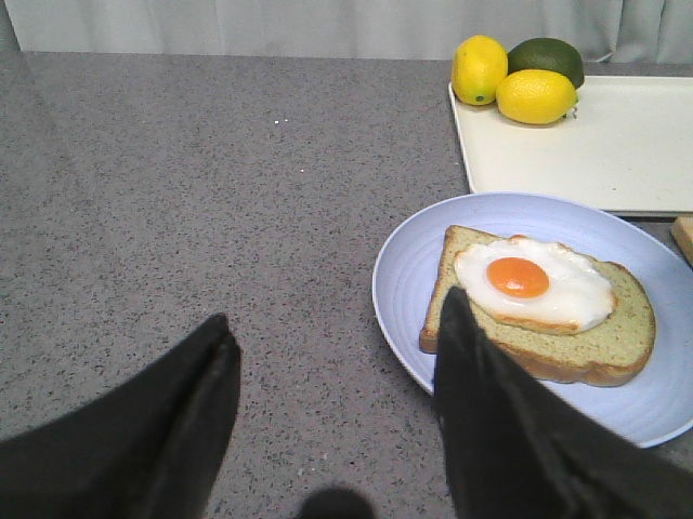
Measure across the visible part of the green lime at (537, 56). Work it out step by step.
Physical size ~ 7.7 cm
Edges: (510, 51), (583, 66)
Size in pixels = sqrt((583 - 510)**2 + (66 - 51)**2) = 75 px
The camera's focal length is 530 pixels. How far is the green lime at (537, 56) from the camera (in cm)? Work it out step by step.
Distance = focal length * physical size / size in pixels = 530 * 7.7 / 75 = 54.4 cm
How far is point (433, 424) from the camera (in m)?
0.314
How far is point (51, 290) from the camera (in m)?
0.399
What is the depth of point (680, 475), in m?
0.066
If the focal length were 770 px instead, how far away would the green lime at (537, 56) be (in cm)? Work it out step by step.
Distance = focal length * physical size / size in pixels = 770 * 7.7 / 75 = 79.1 cm
